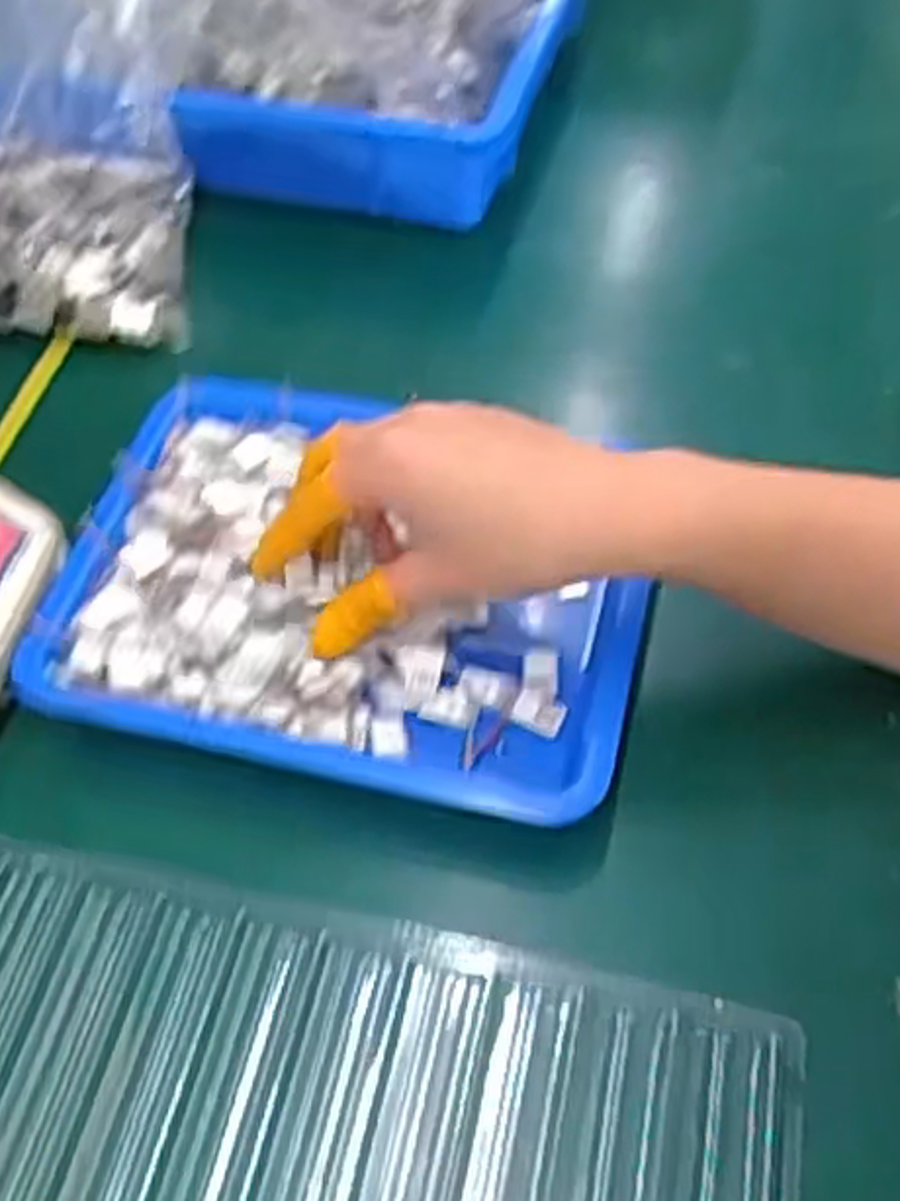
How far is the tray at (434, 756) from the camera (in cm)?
48.1
